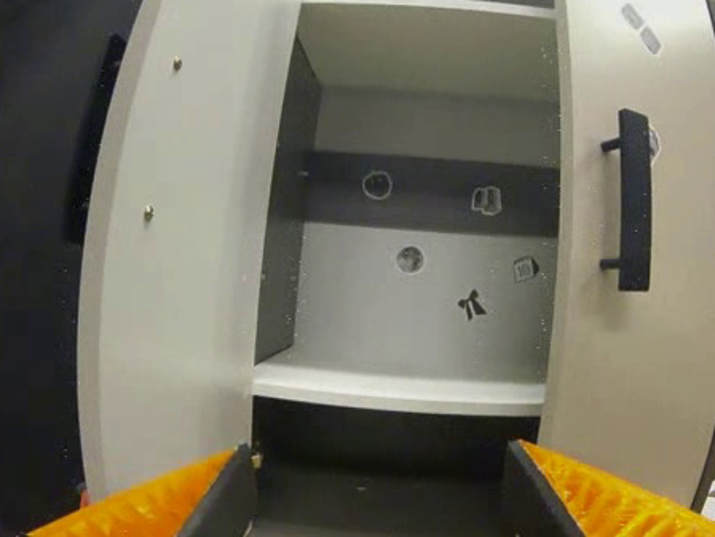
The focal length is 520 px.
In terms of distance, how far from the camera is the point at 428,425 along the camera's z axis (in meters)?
0.70

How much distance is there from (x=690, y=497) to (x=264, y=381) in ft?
1.45

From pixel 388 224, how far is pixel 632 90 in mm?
392

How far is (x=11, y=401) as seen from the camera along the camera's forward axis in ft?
2.64

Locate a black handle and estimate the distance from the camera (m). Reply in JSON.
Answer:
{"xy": [631, 200], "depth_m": 0.363}

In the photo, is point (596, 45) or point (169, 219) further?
point (596, 45)

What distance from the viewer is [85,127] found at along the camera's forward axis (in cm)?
99.6

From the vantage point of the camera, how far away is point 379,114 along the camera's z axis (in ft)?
2.29

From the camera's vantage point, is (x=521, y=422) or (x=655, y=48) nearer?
(x=655, y=48)

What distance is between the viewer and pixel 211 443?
331mm

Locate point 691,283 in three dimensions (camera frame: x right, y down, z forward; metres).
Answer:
(0.294, 0.021, 0.389)

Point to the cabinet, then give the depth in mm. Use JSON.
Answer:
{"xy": [418, 189], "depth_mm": 698}

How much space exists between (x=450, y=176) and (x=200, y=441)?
1.721ft

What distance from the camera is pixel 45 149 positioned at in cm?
87.7

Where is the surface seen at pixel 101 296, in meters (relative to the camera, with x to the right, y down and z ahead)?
(-0.102, 0.014, 0.188)

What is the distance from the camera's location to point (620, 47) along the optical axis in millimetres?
384

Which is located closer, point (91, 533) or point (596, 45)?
point (91, 533)

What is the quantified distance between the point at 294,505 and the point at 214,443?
0.29 metres

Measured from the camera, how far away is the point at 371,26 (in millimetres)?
507
